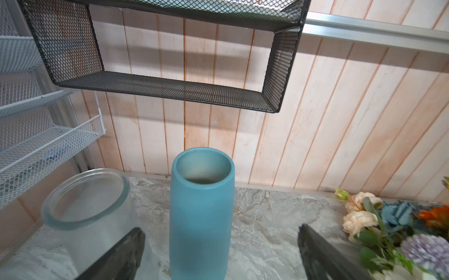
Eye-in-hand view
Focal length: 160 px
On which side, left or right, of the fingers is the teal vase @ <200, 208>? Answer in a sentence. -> The side of the gripper that the teal vase @ <200, 208> is on is the left.
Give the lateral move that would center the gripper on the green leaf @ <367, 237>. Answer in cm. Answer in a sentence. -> For the fingers to line up with the green leaf @ <367, 237>, the hand should shift 31.9 cm right.
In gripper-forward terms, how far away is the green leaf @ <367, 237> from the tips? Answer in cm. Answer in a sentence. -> Projected onto the approach axis, the distance from the fingertips to the green leaf @ <367, 237> comes to 15.2 cm.
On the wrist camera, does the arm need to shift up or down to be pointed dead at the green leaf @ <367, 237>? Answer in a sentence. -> To point straight at the green leaf @ <367, 237>, the robot's hand shifts in its camera picture down.
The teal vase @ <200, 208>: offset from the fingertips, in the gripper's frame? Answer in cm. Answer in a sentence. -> The fingertips will meet the teal vase @ <200, 208> after a gripper-frame move of 1.9 cm left, 3.9 cm down and 5.5 cm forward.
